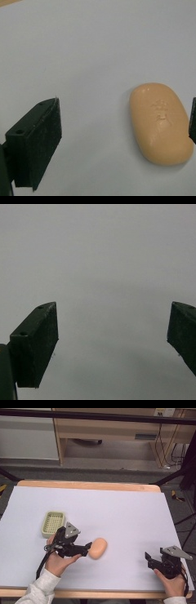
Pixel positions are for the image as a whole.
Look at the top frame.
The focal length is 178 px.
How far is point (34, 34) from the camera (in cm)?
28.2
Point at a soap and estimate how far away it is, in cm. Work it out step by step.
Location: (161, 122)
Edges: (152, 82), (169, 165)
Size in pixels = sqrt((169 - 152)^2 + (165 - 82)^2) = 85 px
Real size: about 8.8 cm
Distance from the camera = focal length * real size / size in pixels = 178 * 8.8 / 85 = 18.4 cm
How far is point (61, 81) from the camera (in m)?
0.23
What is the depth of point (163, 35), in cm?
28.4
